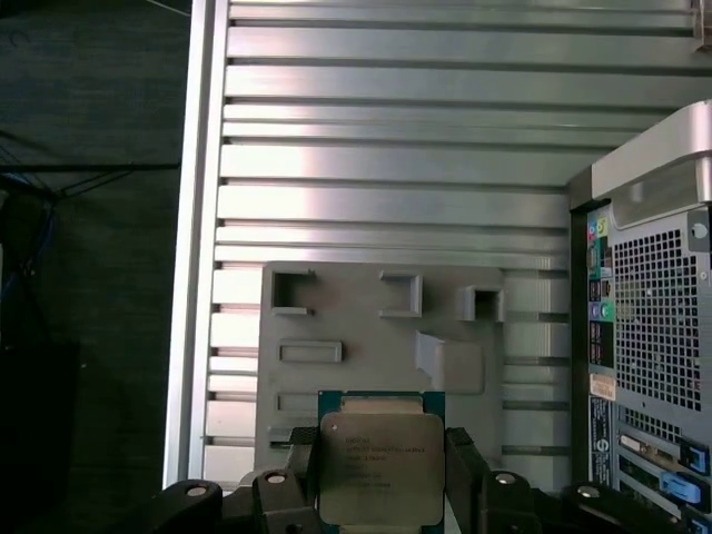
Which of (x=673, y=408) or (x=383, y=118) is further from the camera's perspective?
(x=383, y=118)

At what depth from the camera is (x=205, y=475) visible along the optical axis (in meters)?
0.394

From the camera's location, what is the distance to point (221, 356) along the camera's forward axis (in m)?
0.406

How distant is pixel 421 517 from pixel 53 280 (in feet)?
4.644

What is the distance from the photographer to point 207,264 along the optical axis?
41.0 cm

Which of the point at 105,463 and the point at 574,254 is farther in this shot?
the point at 105,463

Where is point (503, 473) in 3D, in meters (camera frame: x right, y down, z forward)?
(0.039, 0.053, 0.115)

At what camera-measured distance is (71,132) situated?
1.308 meters

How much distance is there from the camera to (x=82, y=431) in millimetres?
1211

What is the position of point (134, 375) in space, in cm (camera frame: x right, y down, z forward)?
(-61.3, 29.0, 122.3)

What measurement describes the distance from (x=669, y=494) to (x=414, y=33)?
427 millimetres

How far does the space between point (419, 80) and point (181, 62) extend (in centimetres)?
115.8

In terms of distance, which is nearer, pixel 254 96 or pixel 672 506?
pixel 672 506

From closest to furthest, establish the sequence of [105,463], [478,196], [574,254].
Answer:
[574,254] → [478,196] → [105,463]

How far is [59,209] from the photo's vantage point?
127.5 centimetres

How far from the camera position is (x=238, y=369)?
403mm

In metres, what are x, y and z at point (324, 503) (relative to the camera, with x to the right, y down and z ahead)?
(-0.010, 0.079, 0.150)

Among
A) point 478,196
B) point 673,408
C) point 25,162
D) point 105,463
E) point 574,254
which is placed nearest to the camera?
point 673,408

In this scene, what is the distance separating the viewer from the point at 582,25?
1.389 feet

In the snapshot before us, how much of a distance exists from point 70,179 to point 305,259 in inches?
43.18

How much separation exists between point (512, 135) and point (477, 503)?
37.7cm

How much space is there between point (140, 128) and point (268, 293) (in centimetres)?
118.5

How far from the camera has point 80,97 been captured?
1.318 meters
